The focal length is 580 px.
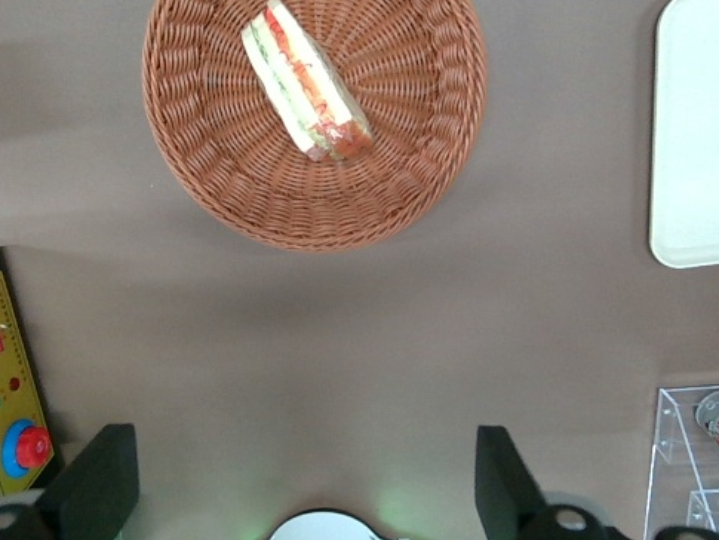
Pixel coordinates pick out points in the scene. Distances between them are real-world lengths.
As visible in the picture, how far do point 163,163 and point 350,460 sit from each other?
0.40 meters

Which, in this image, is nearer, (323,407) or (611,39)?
(611,39)

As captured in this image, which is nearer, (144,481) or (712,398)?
(712,398)

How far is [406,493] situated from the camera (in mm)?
703

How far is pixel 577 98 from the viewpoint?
536mm

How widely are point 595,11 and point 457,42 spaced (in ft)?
0.46

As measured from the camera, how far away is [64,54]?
52.4 cm

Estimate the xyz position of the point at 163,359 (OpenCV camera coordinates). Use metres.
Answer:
(-0.218, 0.099, 0.640)

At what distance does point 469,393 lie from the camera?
2.141 ft

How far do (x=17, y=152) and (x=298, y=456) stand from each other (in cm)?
44.7

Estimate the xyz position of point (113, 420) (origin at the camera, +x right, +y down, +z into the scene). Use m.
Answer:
(-0.286, 0.175, 0.670)

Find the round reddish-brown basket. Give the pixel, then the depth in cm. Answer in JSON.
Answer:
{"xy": [217, 169], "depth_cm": 53.6}

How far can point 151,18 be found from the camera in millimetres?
462

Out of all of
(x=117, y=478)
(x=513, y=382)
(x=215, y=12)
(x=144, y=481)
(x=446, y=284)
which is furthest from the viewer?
(x=144, y=481)

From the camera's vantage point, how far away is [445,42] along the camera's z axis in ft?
1.60

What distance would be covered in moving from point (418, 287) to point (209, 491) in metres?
0.36

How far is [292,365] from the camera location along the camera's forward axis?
641 mm

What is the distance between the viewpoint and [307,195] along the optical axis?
55.8 centimetres

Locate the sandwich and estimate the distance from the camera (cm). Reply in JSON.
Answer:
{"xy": [306, 82], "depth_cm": 43.6}
